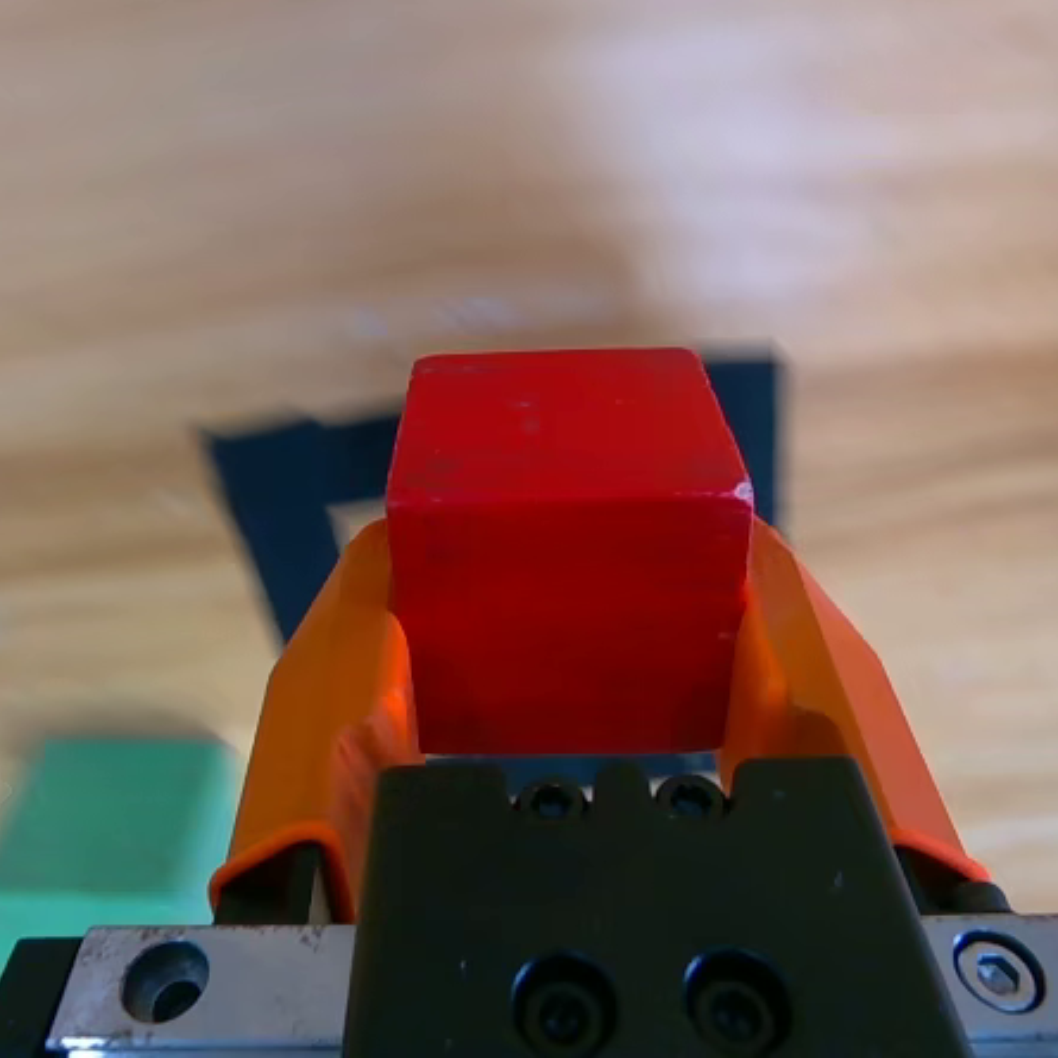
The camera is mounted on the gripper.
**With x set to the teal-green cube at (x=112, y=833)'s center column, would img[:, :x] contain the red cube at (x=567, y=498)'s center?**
no

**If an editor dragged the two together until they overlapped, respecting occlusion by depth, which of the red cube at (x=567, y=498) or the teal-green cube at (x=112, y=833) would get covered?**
the teal-green cube

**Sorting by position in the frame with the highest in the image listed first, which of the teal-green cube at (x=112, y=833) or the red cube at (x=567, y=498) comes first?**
the red cube

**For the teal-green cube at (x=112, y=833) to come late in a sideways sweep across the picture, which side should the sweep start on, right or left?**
right

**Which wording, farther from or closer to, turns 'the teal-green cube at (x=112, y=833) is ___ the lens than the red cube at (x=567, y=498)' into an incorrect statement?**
closer to

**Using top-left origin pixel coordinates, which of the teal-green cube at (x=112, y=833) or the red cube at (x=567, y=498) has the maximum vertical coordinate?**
the teal-green cube

